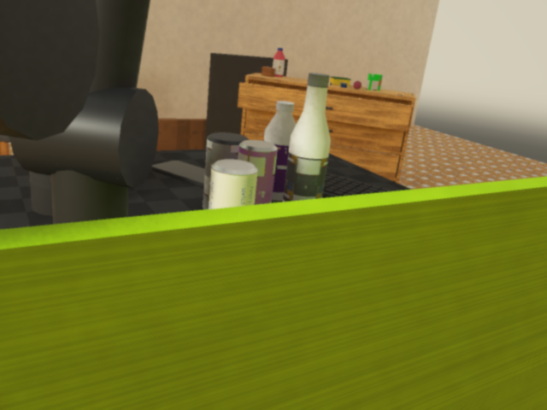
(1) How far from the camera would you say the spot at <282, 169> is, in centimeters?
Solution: 84.7 cm or so.
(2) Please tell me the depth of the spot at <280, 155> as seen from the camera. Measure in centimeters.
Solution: 83.8 cm or so.
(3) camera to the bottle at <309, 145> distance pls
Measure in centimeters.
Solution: 69.9 cm or so.
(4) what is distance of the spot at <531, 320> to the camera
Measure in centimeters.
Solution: Depth: 44.8 cm.
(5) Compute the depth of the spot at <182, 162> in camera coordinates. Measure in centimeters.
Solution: 99.8 cm.
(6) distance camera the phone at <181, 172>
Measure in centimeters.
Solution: 93.7 cm.
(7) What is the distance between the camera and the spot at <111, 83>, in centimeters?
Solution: It's 48.3 cm away.
